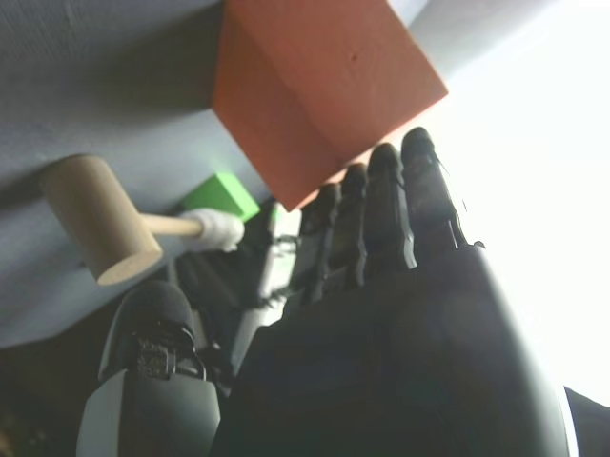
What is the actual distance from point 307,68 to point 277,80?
17mm

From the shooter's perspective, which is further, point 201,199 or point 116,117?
point 201,199

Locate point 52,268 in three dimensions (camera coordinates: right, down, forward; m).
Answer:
(-0.284, 0.027, 0.322)

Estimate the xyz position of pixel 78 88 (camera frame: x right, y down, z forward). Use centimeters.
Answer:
(-11.6, -7.3, 14.4)

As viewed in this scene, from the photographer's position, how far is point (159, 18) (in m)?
0.140

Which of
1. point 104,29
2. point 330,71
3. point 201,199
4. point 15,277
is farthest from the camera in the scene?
point 201,199

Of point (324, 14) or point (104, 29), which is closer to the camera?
point (104, 29)

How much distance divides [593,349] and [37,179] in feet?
3.158

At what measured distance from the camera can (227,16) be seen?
0.164 meters

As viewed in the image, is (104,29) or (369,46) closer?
(104,29)

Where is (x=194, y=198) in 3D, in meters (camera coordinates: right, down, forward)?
(-0.170, -0.058, 0.407)

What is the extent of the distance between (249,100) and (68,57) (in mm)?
92

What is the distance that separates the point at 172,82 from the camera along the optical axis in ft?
0.611

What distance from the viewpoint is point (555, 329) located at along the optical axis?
2.398 feet

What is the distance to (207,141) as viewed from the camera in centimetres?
29.5

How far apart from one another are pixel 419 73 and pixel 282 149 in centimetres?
9.8

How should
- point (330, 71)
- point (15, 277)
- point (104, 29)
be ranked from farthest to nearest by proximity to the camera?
point (15, 277)
point (330, 71)
point (104, 29)

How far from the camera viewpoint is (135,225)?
187 mm

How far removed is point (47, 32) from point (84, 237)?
0.339 feet

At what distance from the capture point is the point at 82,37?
123 millimetres

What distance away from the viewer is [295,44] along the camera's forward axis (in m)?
0.167

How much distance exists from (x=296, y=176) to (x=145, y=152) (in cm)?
12.5

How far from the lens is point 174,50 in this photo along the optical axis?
0.539 ft
